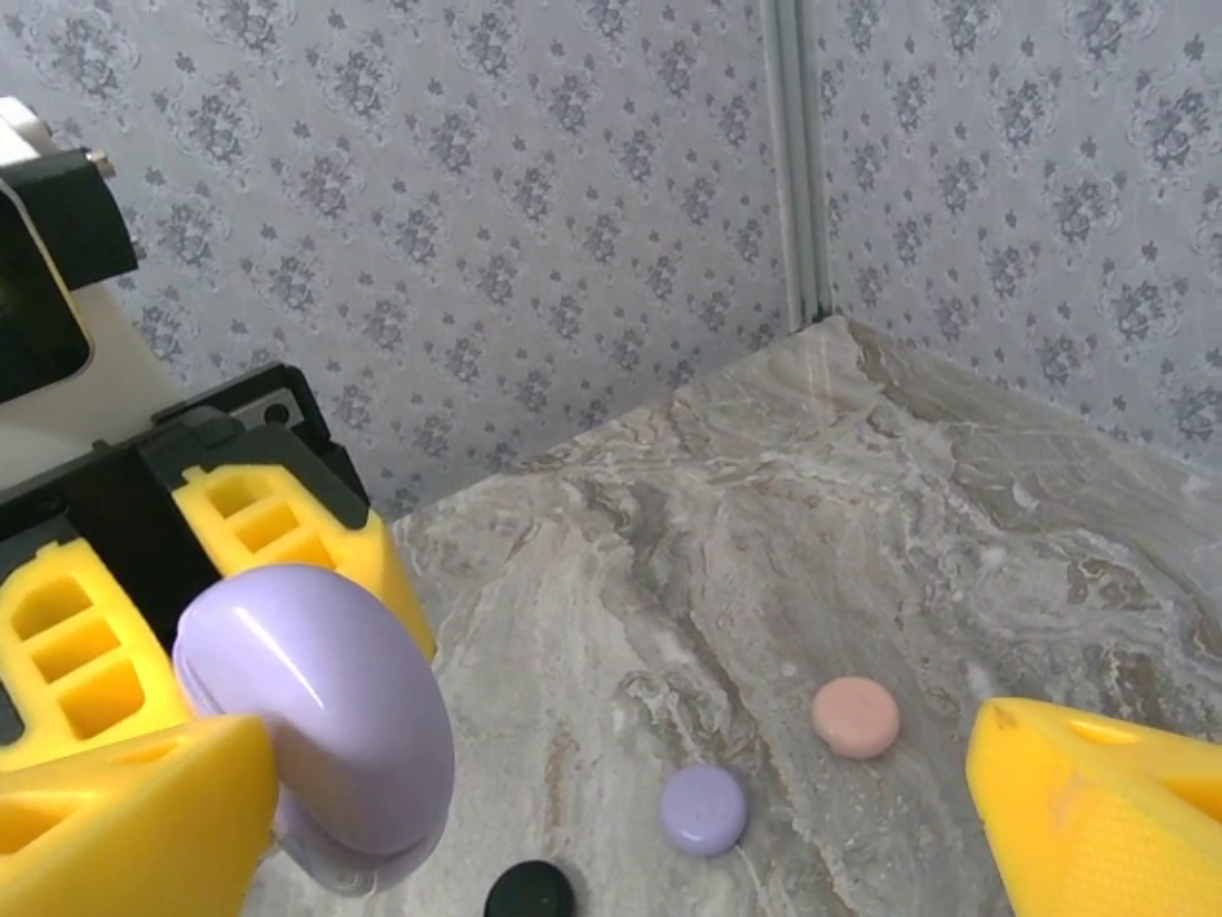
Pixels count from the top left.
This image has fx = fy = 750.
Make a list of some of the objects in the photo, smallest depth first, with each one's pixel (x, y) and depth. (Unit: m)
1. small purple round object: [701, 809]; 0.406 m
2. pink round object: [858, 717]; 0.428 m

